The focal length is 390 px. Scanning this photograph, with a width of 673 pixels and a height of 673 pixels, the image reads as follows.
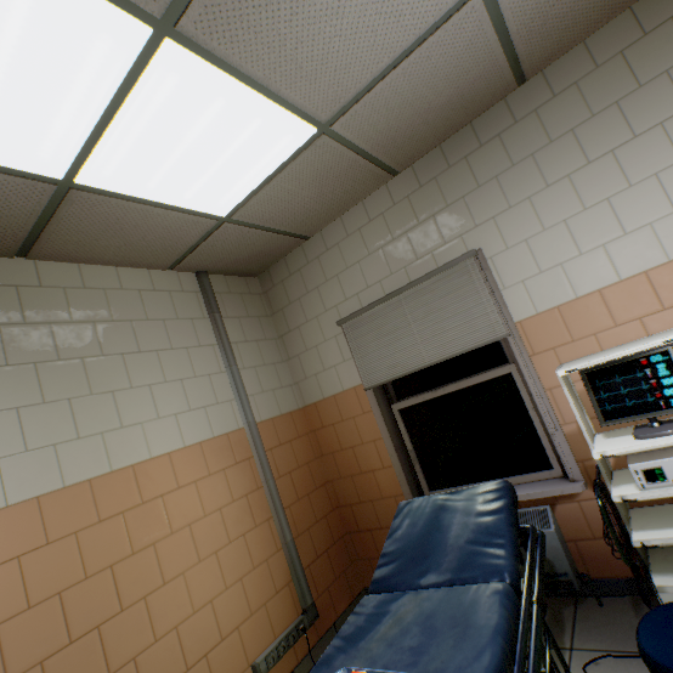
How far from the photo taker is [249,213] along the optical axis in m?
2.90

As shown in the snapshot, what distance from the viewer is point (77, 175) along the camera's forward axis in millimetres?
2044

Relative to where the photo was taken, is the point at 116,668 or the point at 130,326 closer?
the point at 116,668

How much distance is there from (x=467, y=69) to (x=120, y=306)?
9.04 ft

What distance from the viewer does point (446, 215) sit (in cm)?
293

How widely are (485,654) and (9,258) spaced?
10.4 feet

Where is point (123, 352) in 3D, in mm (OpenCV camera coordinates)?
(-1489, 115, 2765)

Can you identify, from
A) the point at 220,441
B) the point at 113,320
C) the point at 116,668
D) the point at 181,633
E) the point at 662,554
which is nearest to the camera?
the point at 662,554

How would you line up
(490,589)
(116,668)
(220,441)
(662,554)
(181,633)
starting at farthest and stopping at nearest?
(220,441) > (181,633) > (116,668) > (662,554) > (490,589)

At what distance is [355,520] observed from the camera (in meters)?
3.60

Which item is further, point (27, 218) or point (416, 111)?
point (416, 111)

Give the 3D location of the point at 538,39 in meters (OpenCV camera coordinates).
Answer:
(1.16, -1.70, 2.21)

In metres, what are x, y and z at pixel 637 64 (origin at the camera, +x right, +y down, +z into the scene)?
(1.75, -1.58, 2.22)

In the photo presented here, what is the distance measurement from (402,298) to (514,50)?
1.68 metres

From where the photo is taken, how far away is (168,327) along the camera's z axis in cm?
311

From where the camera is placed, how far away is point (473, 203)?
2.81m

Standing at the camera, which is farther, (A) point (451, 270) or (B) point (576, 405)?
(A) point (451, 270)

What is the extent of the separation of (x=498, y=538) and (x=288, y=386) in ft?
7.94

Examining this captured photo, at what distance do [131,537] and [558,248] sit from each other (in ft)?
10.6

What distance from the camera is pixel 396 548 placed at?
2.14 m

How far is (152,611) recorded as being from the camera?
2303mm

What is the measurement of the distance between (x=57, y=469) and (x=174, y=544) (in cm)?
85

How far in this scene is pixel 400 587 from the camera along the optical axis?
188 cm
